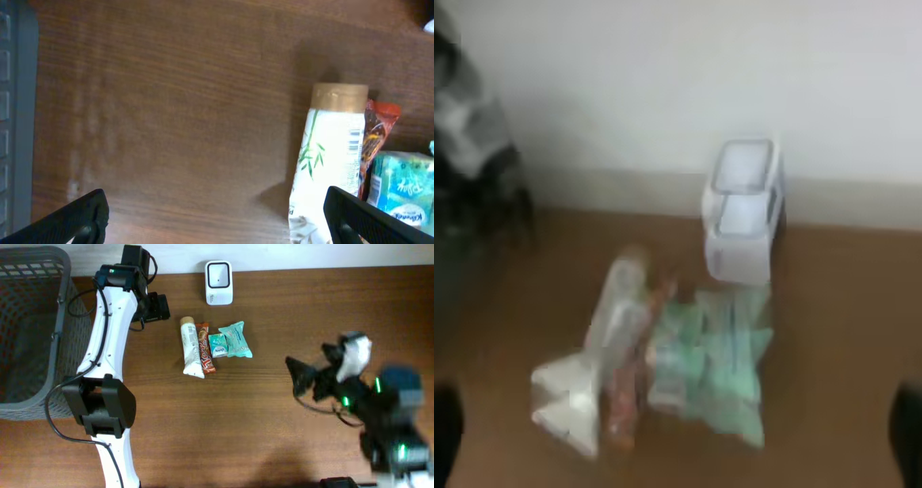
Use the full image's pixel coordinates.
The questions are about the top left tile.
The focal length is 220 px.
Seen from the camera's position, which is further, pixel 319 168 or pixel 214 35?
pixel 214 35

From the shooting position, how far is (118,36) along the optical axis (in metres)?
0.242

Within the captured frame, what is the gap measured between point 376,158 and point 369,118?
4.7cm

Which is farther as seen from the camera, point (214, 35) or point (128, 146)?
point (128, 146)

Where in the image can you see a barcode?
(353, 143)

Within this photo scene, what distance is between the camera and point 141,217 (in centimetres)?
27.5

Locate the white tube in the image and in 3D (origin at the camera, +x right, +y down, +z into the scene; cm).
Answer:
[325, 159], at (10.2, 3.5, 20.6)

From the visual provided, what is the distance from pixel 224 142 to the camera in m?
0.256

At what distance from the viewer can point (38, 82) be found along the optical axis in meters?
0.253

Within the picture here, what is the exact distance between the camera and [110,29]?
0.241m

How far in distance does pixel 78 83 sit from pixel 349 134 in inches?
11.40

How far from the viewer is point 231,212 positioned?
27.0 cm

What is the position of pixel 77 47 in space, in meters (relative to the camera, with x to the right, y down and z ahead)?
(-0.158, -0.084, 0.246)

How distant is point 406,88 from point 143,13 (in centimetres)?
30.0

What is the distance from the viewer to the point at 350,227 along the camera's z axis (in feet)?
0.255

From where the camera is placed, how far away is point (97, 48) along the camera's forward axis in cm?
24.5

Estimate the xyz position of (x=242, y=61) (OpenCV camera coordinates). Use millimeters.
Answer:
(27, -66, 242)

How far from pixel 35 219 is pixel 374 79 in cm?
44.4

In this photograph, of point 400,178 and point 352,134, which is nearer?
point 352,134
